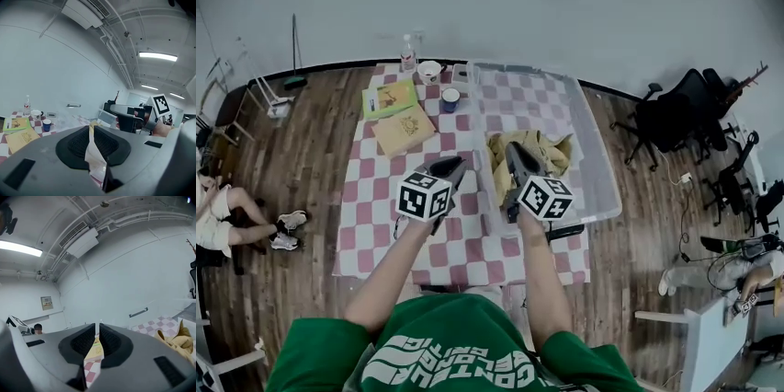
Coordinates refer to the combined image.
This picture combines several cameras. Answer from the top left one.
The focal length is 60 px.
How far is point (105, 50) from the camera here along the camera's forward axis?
1998 millimetres

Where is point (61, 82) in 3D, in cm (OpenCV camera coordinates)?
(-87.8, -38.6, 122.9)

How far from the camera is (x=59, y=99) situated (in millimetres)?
1280

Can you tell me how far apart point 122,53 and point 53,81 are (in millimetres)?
3123

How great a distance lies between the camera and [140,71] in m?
3.424

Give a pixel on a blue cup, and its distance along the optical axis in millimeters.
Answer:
[46, 125], 334 millimeters

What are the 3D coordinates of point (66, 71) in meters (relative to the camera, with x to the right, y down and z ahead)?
(-0.773, -0.672, 1.238)

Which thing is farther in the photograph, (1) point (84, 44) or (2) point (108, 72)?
(2) point (108, 72)

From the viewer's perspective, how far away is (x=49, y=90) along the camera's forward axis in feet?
3.444

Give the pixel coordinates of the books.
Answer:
(16,123)

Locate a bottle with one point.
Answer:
(27, 105)

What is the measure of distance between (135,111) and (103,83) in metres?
2.375

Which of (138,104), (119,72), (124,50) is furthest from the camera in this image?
(138,104)

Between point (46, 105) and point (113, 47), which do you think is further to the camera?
point (113, 47)

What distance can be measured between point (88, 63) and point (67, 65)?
26.81 inches

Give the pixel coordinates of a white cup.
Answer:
(36,114)

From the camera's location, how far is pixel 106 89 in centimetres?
271.7

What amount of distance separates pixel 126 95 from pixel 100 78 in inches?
155.70

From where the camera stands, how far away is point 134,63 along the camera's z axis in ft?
9.815

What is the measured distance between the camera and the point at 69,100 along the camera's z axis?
1.510 metres

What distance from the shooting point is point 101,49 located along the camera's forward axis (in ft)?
6.145
